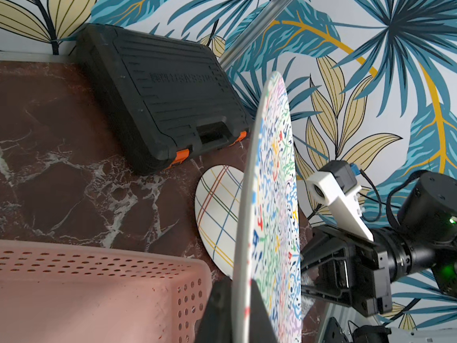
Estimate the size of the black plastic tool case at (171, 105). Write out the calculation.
Physical size: about 27.3 cm
Edge pixels: (133, 31), (197, 155)
Apparent size = sqrt((197 - 133)^2 + (155 - 31)^2) = 140 px
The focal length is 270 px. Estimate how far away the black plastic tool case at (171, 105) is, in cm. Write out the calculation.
Depth = focal length * physical size / apparent size = 270 * 27.3 / 140 = 52.6 cm
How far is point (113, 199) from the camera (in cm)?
42.5
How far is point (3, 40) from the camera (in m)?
0.42
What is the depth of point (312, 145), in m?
0.83
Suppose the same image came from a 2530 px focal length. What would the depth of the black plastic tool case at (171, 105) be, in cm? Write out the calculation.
Depth = focal length * physical size / apparent size = 2530 * 27.3 / 140 = 493.4 cm
